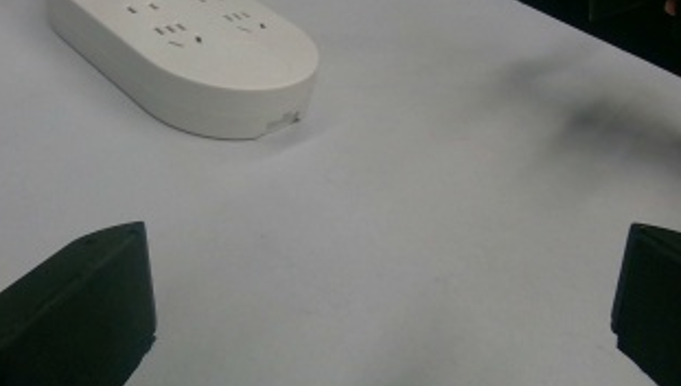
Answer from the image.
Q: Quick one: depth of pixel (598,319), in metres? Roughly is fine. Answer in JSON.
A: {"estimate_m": 0.21}
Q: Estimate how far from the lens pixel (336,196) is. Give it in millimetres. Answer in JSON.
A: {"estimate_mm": 228}
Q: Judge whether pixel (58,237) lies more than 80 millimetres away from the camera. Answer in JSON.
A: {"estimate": true}
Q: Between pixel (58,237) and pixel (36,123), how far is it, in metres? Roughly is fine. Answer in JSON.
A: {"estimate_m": 0.07}
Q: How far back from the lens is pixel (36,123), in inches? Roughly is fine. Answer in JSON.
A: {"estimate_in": 8}
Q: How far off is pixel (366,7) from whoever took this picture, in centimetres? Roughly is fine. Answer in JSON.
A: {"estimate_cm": 42}
